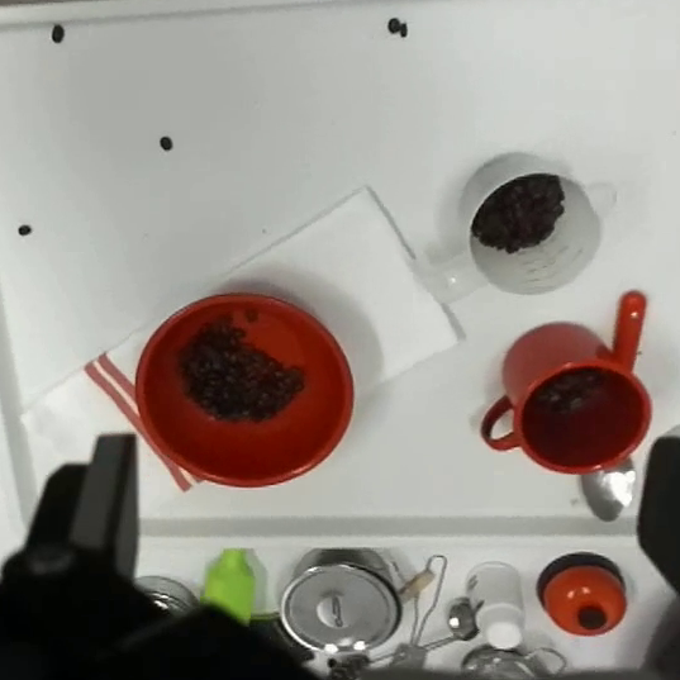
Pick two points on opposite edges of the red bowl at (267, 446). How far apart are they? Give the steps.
Real size ≈ 16.8 cm
Opposite edges: (133, 391), (353, 391)
Size in pixels = 353 − 133 = 220 px
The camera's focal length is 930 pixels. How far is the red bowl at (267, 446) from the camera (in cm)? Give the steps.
Distance from the camera = focal length × real size ÷ size in pixels = 930 × 16.8 ÷ 220 = 71.0 cm
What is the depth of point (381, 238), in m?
0.694
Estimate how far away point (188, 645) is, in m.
0.094
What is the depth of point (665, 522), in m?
0.151
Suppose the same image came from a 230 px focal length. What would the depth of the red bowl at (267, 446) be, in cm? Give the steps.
Distance from the camera = focal length × real size ÷ size in pixels = 230 × 16.8 ÷ 220 = 17.6 cm
